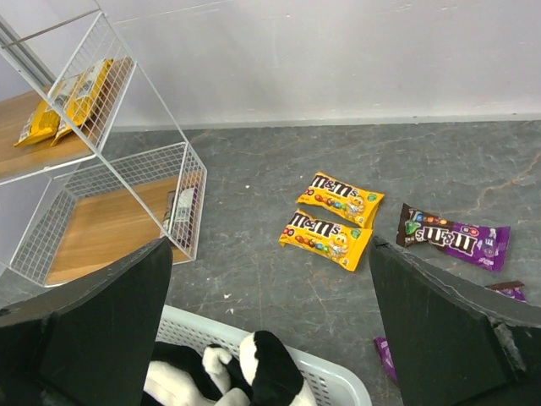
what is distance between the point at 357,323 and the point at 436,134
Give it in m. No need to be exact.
0.33
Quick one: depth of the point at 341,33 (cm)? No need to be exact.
56
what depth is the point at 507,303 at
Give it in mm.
79
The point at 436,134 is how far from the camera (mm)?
587
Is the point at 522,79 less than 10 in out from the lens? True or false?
false
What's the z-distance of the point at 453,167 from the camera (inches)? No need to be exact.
21
